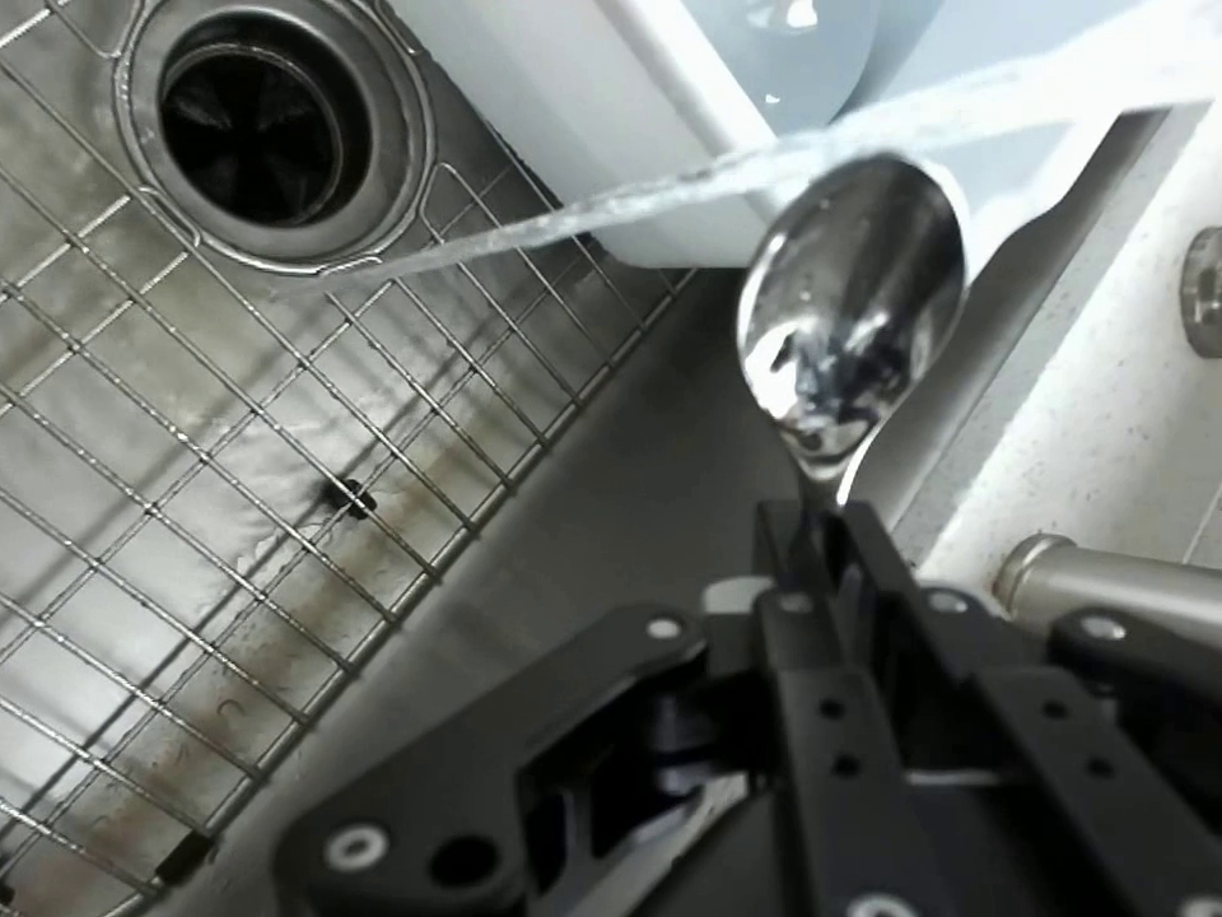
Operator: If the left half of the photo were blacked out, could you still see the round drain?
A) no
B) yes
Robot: A
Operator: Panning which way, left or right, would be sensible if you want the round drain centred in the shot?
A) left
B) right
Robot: A
